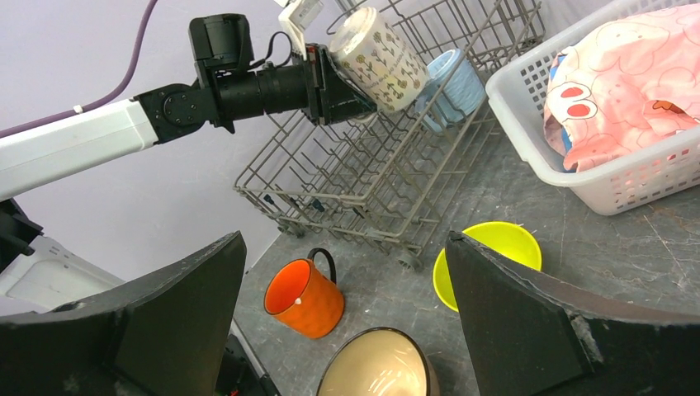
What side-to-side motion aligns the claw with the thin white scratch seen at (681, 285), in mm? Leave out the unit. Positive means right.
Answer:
281
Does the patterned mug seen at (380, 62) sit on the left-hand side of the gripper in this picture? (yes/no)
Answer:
No.
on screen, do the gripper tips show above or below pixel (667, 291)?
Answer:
Above.
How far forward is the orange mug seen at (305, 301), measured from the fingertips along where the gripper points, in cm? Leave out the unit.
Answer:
11.0
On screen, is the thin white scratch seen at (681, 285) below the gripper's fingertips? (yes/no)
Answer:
Yes.
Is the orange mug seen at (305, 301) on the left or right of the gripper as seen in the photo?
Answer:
left
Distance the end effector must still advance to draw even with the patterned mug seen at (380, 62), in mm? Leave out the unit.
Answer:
337
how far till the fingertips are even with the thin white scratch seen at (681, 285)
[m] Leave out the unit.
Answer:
0.051
